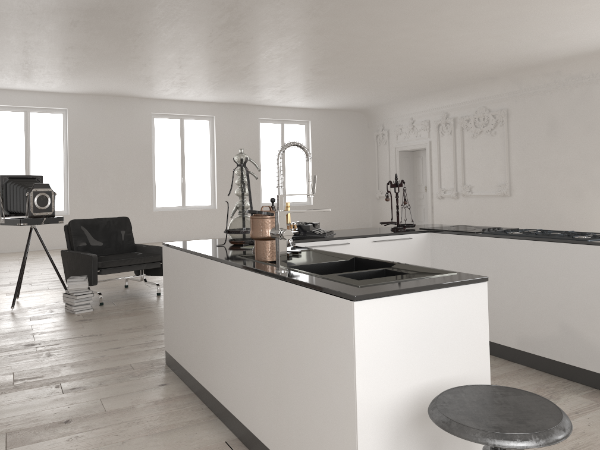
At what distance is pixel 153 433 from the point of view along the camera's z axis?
2.83m

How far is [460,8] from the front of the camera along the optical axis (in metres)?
7.34

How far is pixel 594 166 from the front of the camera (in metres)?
10.7

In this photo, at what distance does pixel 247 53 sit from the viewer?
31.2ft

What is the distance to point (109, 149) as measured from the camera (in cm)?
1334

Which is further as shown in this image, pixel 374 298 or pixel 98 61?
pixel 98 61

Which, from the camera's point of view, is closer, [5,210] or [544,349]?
[544,349]

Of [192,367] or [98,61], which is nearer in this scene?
[192,367]

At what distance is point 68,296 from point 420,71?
339 inches

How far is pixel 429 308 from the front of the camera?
6.32 feet

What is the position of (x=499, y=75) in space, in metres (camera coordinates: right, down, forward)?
(4.65, -3.46, 11.97)

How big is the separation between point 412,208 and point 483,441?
15277 mm

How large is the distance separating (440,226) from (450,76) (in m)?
8.33

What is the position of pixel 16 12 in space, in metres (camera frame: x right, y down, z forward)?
(-3.91, -2.93, 7.04)

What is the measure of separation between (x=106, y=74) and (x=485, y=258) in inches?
371

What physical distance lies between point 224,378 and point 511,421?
170cm

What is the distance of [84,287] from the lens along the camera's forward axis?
569cm

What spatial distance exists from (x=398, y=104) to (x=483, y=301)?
14176mm

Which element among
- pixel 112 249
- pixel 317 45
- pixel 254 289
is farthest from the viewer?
pixel 317 45

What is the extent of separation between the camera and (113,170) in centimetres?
1342

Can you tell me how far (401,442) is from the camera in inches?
74.1

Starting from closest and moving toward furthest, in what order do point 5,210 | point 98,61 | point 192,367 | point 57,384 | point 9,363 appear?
point 192,367 < point 57,384 < point 9,363 < point 5,210 < point 98,61

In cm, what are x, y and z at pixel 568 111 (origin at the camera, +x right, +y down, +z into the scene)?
(575, -243, 1111)
